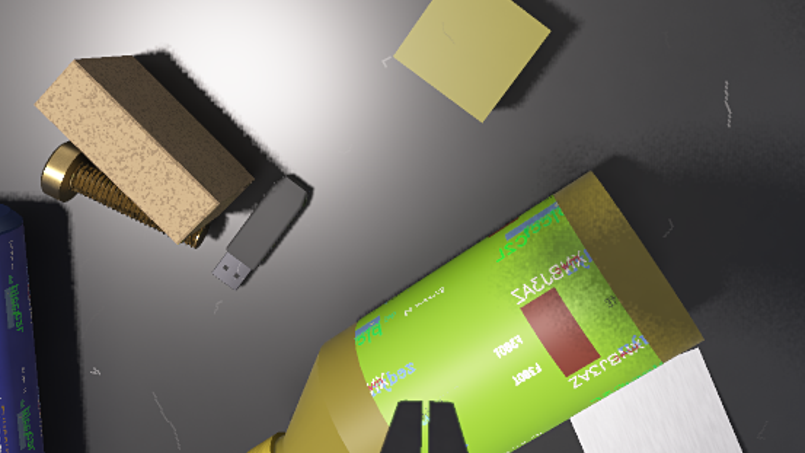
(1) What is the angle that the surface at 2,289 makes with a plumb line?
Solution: 16°
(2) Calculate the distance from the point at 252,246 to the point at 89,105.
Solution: 0.080 m
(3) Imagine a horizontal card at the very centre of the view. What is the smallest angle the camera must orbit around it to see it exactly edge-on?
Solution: 75°
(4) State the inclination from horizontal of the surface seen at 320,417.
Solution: 50°
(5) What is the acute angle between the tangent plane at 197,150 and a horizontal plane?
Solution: 90°
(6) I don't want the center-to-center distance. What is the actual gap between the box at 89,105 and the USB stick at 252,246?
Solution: 0.007 m
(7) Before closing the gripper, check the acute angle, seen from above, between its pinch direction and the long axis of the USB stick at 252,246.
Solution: 53°
